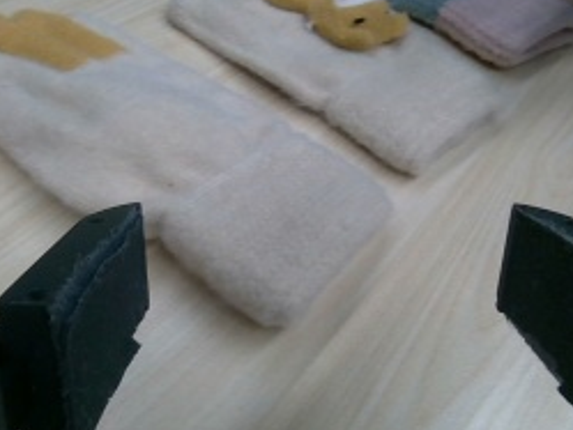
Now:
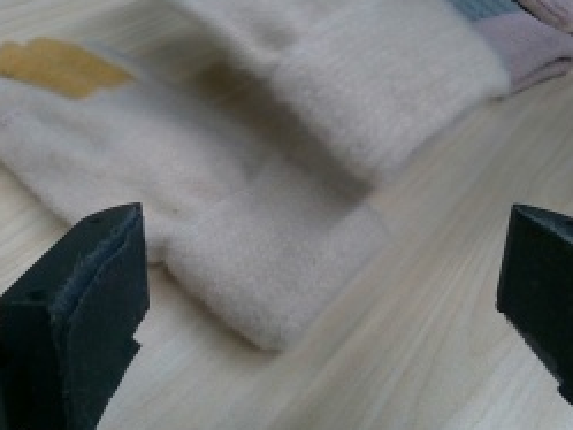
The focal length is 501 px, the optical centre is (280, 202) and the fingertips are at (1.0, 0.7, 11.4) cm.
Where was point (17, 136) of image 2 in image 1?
[4, 110]
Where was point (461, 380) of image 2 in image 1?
[469, 355]
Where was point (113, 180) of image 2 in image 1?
[106, 153]
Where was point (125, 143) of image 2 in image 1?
[117, 115]
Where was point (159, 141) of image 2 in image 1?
[153, 113]
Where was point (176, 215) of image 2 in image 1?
[171, 188]
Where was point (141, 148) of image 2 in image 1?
[134, 120]
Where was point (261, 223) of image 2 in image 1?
[261, 197]
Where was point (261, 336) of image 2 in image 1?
[262, 313]
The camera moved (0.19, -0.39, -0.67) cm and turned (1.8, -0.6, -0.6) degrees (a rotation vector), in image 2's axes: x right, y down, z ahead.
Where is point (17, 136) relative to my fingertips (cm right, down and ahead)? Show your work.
Match in image 1: (4, 110)
Lens distortion: small
Without the rotation = (4, 110) rotated by (-1.8, 0.6, 0.6) degrees = (13, 124)
Shift in y = 124 - 136 = -12 px
Pixels from centre = 124 - 202 = -78 px
Depth = (focal length * move down - pixels from centre * move ahead) / shift = (501 * (-0.39) - (-78) * (-0.67)) / (-12) = (-195.39 - 52.26) / (-12) = -247.65 / (-12) = 20.6 cm
Right of the camera = (x - centre x) * depth / focal length = (17 - 280) * 20.6 / 501 = -10.8 cm
Down from the camera = (y - centre y) * depth / focal length = (136 - 202) * 20.6 / 501 = -2.7 cm
From the fingertips = (right, down, depth) - fingertips = (-10.8, -2.7, 20.6) - (1.0, 0.7, 11.4) = (-11.8, -3.4, 9.2) cm
Between the fingers? no
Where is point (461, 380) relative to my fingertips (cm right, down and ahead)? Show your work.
Match in image 1: (469, 355)
Lens distortion: small
Without the rotation = (469, 355) rotated by (-1.8, 0.6, 0.6) degrees = (475, 375)
Shift in x = 475 - 461 = 14 px
Pixels from centre = 475 - 280 = 195 px
Depth = (focal length * move right - pixels from centre * move ahead) / shift = (501 * 0.19 - 195 * (-0.67)) / 14 = (95.19 - (-130.65)) / 14 = 225.84 / 14 = 16.1 cm
Right of the camera = (x - centre x) * depth / focal length = (461 - 280) * 16.1 / 501 = 5.8 cm
Down from the camera = (y - centre y) * depth / focal length = (380 - 202) * 16.1 / 501 = 5.7 cm
From the fingertips = (right, down, depth) - fingertips = (5.8, 5.7, 16.1) - (1.0, 0.7, 11.4) = (4.8, 5.0, 4.7) cm
Between the fingers? no
